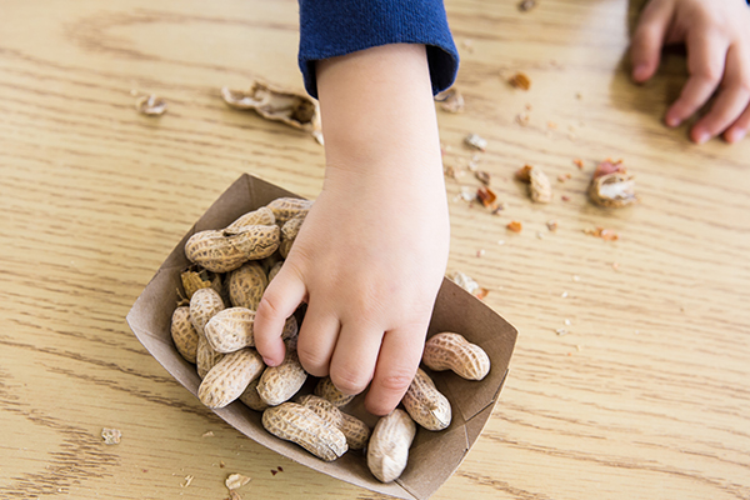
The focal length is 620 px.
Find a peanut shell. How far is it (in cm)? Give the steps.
Position in the image: (231, 246)
Edge pixels: (185, 255), (279, 239)
Size in pixels = √((279 − 185)² + (255 − 239)²) = 95 px
Physical size ≈ 3.4 cm
Distance = focal length × physical size ÷ size in pixels = 620 × 3.4 ÷ 95 = 22.2 cm
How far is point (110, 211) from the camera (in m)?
0.268
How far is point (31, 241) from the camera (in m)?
0.259
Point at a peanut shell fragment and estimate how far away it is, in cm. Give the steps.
Position in the image: (278, 105)
Edge pixels: (221, 89), (319, 119)
Size in pixels = √((319 − 221)² + (119 − 89)²) = 102 px
Physical size ≈ 5.0 cm
Distance = focal length × physical size ÷ size in pixels = 620 × 5.0 ÷ 102 = 30.4 cm
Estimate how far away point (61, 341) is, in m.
0.240
